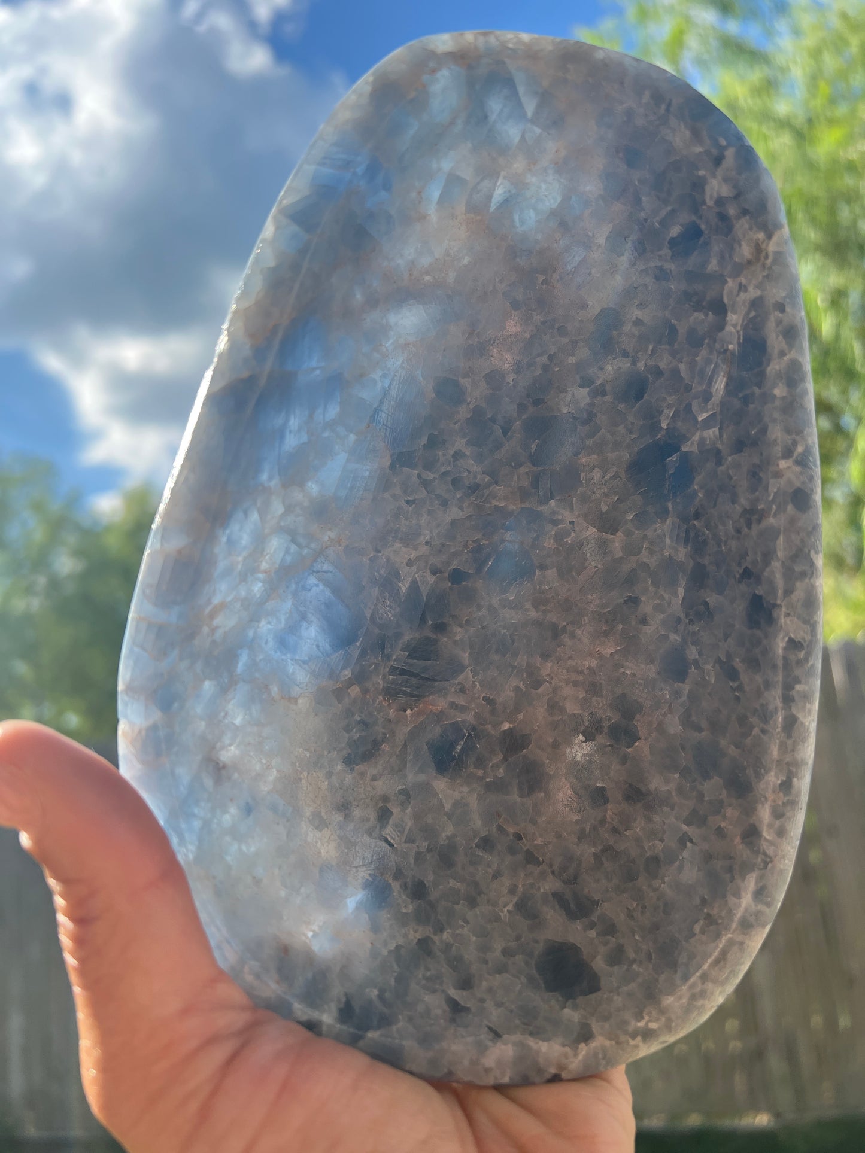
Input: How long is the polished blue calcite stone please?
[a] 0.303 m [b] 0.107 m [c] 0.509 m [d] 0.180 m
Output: d
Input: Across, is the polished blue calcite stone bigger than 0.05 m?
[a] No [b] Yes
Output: b
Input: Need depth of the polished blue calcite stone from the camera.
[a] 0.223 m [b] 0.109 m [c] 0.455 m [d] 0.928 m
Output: a
